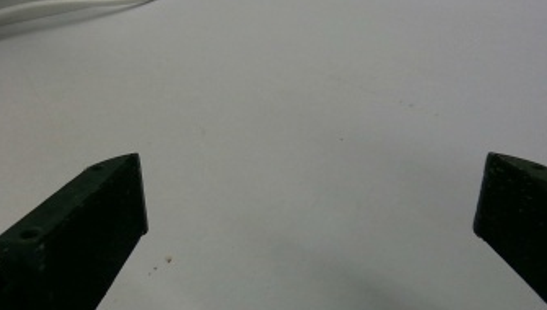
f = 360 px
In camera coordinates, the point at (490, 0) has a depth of 26 cm.
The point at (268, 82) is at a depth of 23 cm.
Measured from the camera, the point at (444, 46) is 23 cm away.
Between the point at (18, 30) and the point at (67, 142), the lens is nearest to the point at (67, 142).
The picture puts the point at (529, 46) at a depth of 22 cm.
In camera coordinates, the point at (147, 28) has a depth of 29 cm.
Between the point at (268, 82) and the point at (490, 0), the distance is 19 cm.
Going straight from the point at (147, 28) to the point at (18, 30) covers 13 cm.
